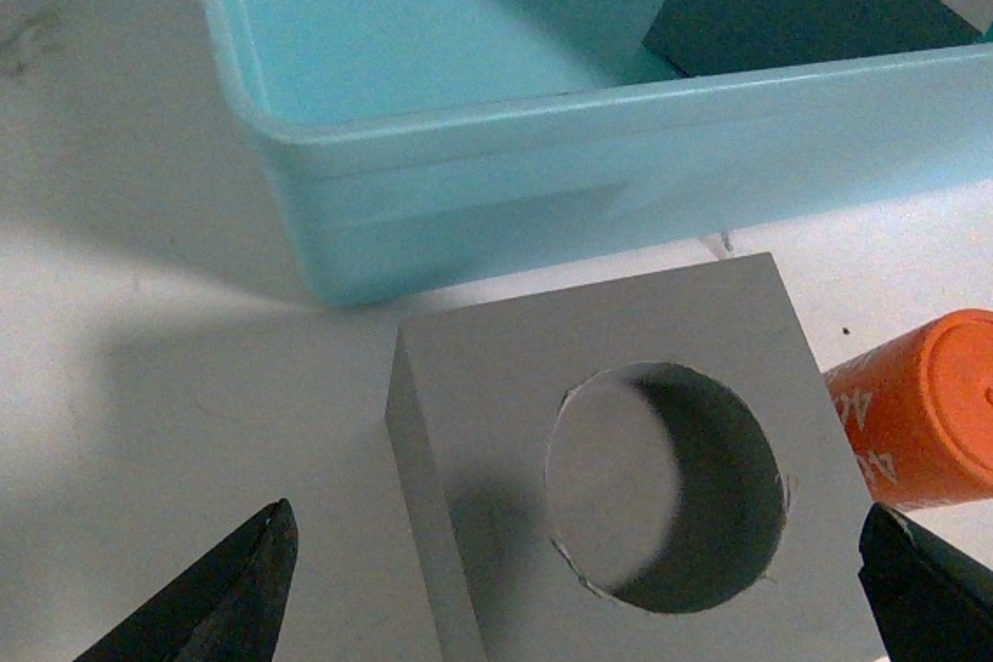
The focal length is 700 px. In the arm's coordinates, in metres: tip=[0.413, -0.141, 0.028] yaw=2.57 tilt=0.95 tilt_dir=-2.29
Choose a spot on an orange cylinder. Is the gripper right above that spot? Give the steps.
Orange cylinder: at (948, 410)
Going straight down, the gripper lands at: (515, 541)
Error right in the image ≈ 0.102 m
Error up in the image ≈ 0.034 m
Image right, in the arm's axes = (cos(yaw), sin(yaw)) = (cos(2.57), sin(2.57)) = (-0.841, 0.541)
Image up, in the arm's axes = (-sin(yaw), cos(yaw)) = (-0.541, -0.841)
Move = error right * image right + error up * image up = 0.102 * (-0.841, 0.541) + 0.034 * (-0.541, -0.841) = (-0.104, 0.027) m
Goal = tip + move = (0.413, -0.141) + (-0.104, 0.027) = (0.309, -0.114) m
Length of the move = sqrt((-0.104)^2 + 0.027^2) = 0.107 m
Lined up (within 0.02 m)? 0.107 >= 0.02, so no
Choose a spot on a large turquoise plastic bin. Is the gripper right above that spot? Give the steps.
Large turquoise plastic bin: at (499, 135)
Going straight down, the gripper lands at: (515, 541)
Error right in the image ≈ -0.009 m
Error up in the image ≈ 0.074 m
Image right, in the arm's axes = (cos(yaw), sin(yaw)) = (cos(2.57), sin(2.57)) = (-0.841, 0.541)
Image up, in the arm's axes = (-sin(yaw), cos(yaw)) = (-0.541, -0.841)
Move = error right * image right + error up * image up = -0.009 * (-0.841, 0.541) + 0.074 * (-0.541, -0.841) = (-0.032, -0.067) m
Goal = tip + move = (0.413, -0.141) + (-0.032, -0.067) = (0.381, -0.208) m
Length of the move = sqrt((-0.032)^2 + (-0.067)^2) = 0.074 m
Lined up (within 0.02 m)? 0.074 >= 0.02, so no
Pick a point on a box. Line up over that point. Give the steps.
Box: at (589, 654)
Going straight down, the gripper lands at: (515, 541)
Error right in the image ≈ 0.014 m
Error up in the image ≈ -0.018 m
Image right, in the arm's axes = (cos(yaw), sin(yaw)) = (cos(2.57), sin(2.57)) = (-0.841, 0.541)
Image up, in the arm's axes = (-sin(yaw), cos(yaw)) = (-0.541, -0.841)
Move = error right * image right + error up * image up = 0.014 * (-0.841, 0.541) + (-0.018) * (-0.541, -0.841) = (-0.002, 0.023) m
Goal = tip + move = (0.413, -0.141) + (-0.002, 0.023) = (0.411, -0.118) m
Length of the move = sqrt((-0.002)^2 + 0.023^2) = 0.023 m
Lined up to begin with (within 0.02 m)? 0.023 >= 0.02, so no
